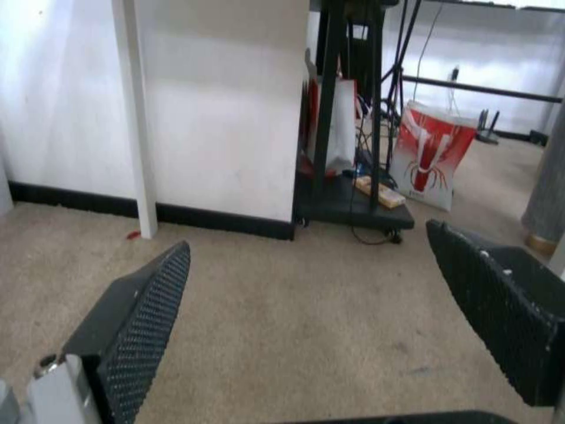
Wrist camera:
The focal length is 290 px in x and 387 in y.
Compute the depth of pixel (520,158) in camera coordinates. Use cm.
Roughly 232cm

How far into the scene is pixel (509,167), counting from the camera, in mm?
Roughly 2050mm

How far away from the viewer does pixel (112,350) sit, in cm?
Roughly 7cm

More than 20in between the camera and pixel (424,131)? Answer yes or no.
Yes

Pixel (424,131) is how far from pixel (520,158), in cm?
Roughly 172cm

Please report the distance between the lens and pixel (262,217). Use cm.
Roughly 91cm

